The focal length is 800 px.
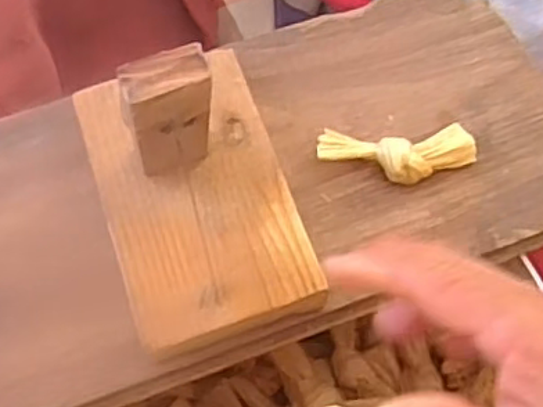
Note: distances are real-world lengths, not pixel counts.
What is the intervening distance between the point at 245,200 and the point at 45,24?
0.402 meters

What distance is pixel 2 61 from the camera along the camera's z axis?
0.634 meters

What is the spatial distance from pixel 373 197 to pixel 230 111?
85 mm

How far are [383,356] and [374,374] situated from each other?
13 mm

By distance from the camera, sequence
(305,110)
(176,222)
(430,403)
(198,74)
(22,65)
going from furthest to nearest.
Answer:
(22,65)
(305,110)
(176,222)
(198,74)
(430,403)

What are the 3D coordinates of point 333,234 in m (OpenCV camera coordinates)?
(0.031, 0.015, 0.408)

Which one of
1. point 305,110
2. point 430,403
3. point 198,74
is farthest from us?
point 305,110

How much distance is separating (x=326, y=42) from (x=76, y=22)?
0.352m

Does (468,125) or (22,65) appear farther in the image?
(22,65)

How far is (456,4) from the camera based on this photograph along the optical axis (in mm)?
457

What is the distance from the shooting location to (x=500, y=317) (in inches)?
10.46

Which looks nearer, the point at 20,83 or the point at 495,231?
the point at 495,231

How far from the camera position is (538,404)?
258mm

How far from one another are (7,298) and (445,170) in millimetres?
228

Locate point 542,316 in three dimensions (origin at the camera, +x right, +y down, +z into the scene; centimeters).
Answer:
(8.5, 3.5, 26.2)

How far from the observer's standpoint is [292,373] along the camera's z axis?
506 millimetres

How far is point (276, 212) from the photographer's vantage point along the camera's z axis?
1.270ft

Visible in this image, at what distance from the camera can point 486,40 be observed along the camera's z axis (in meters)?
0.450

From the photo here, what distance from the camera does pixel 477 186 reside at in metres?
0.419

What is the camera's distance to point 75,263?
39.4 centimetres

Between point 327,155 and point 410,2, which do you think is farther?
point 410,2

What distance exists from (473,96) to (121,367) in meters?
0.233

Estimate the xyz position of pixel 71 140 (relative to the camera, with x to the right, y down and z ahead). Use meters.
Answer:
(-0.106, -0.033, 0.414)
